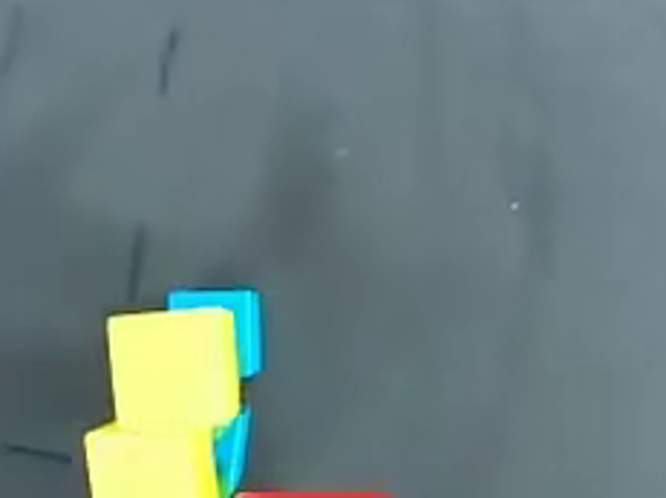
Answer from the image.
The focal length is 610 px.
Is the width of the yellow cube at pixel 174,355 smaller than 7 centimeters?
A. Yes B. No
A
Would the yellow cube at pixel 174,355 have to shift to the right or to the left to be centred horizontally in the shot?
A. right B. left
A
